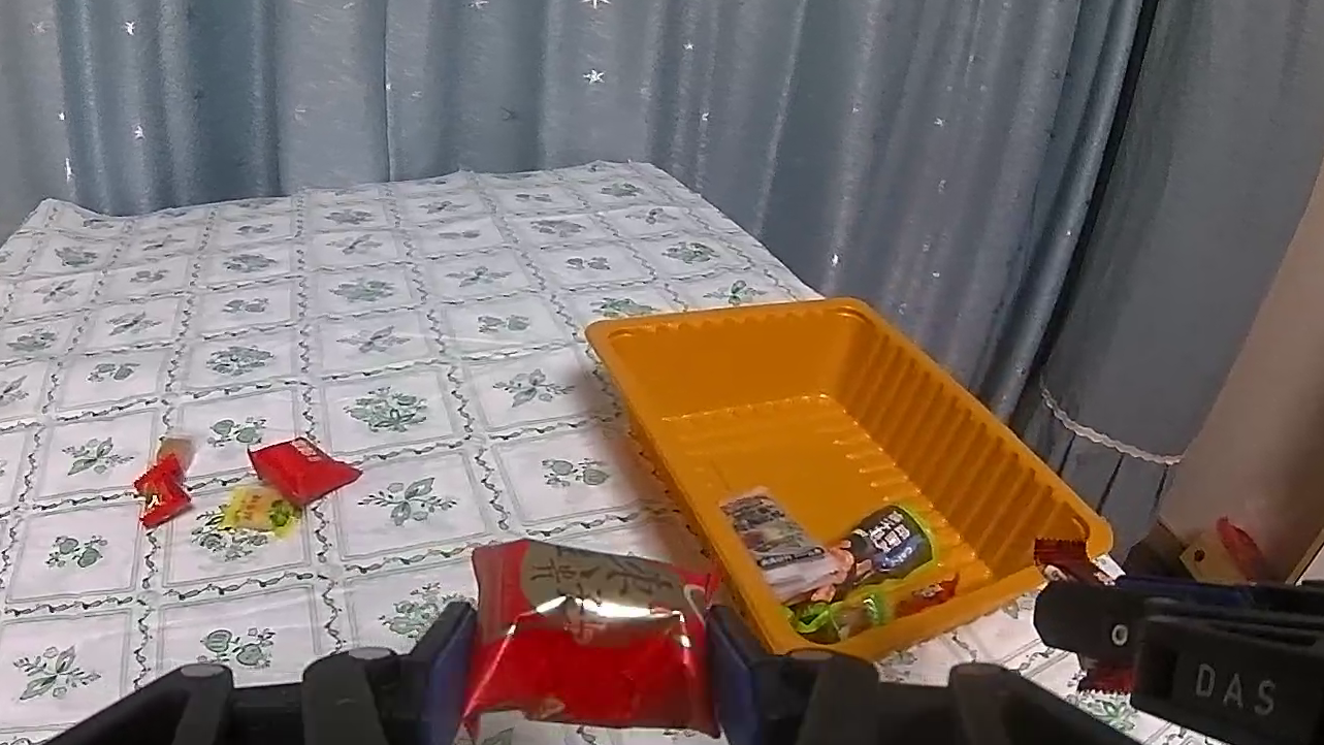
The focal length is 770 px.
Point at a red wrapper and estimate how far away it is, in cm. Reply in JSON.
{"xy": [592, 639], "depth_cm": 13.6}
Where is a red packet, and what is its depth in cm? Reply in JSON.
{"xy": [294, 466], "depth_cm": 40.9}
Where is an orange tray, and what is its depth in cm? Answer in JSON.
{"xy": [816, 401], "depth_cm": 54.5}
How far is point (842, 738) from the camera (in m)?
0.08
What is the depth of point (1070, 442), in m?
1.27
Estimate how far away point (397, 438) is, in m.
0.48
